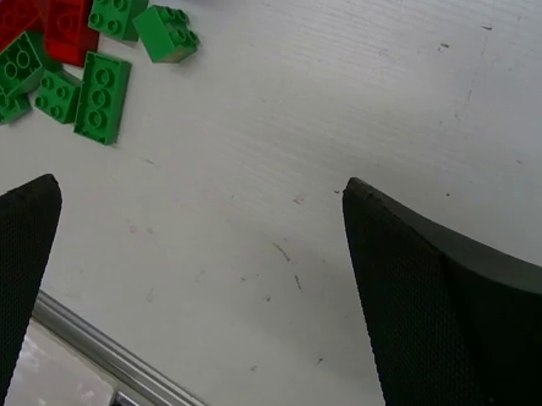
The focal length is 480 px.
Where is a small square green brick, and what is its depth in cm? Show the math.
Position in the image: (58, 93)
Edges: (53, 118), (62, 72)
Span in the image = √((62 - 53)² + (118 - 72)²) = 47 px
Real span ≈ 3.5 cm
Depth = focal length · real span / span in the image = 480 · 3.5 / 47 = 35.7 cm
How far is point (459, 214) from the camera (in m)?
0.271
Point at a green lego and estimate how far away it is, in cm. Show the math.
Position in the image: (104, 84)
Edges: (94, 140), (109, 57)
Span in the image = √((109 - 94)² + (140 - 57)²) = 84 px
Real span ≈ 6.3 cm
Depth = focal length · real span / span in the image = 480 · 6.3 / 84 = 36.0 cm
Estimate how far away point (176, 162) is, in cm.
34.3
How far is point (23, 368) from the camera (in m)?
0.430
